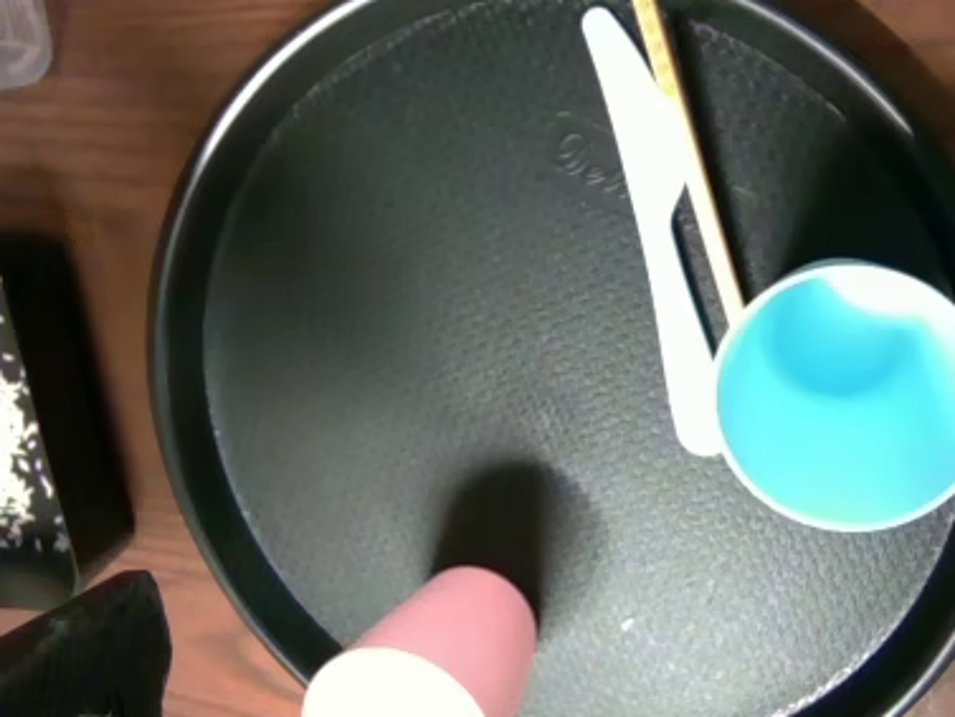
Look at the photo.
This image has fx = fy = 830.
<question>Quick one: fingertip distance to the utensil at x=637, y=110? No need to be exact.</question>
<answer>Approx. 0.24 metres</answer>
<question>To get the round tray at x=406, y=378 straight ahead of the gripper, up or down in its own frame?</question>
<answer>Down</answer>
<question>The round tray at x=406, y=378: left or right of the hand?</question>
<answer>Left</answer>
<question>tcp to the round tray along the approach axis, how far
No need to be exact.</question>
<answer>Approx. 0.24 metres</answer>
